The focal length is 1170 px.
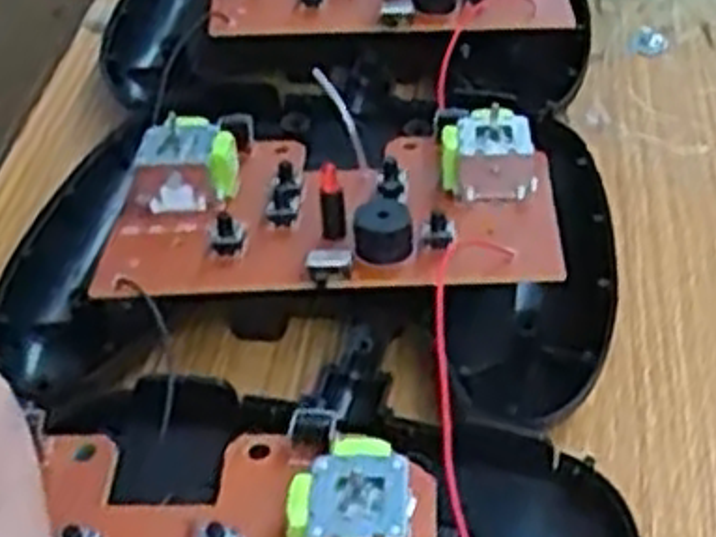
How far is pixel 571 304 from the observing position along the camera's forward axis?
237mm

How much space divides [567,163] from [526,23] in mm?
55

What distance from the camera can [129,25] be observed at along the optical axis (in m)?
0.32

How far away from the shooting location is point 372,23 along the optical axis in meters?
0.30

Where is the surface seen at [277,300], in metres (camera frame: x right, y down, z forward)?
(-0.016, 0.006, 0.253)

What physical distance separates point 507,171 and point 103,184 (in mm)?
102

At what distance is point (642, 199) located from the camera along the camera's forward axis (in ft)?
0.91

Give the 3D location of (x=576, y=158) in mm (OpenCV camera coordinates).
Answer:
(50, -25, 264)

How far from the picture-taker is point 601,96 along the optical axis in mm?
303

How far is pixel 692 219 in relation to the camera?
0.27m

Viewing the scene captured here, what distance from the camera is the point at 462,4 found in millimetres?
299

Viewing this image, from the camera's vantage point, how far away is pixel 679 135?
0.961 ft

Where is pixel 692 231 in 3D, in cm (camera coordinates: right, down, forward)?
(7.9, -0.9, 26.9)

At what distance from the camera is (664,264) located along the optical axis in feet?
0.86
